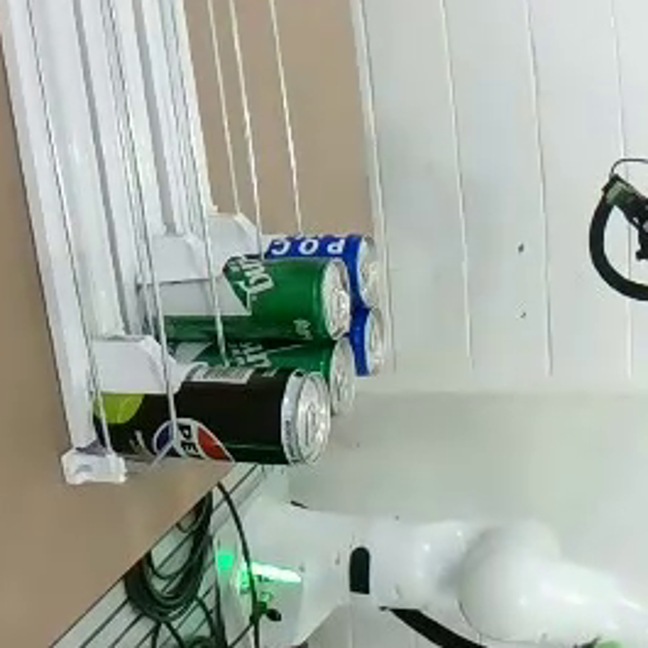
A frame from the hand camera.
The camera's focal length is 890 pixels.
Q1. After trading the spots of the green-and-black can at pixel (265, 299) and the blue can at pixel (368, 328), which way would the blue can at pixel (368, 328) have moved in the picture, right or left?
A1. left

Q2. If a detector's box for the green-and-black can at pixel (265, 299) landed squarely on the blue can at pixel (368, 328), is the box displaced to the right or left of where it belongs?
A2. right

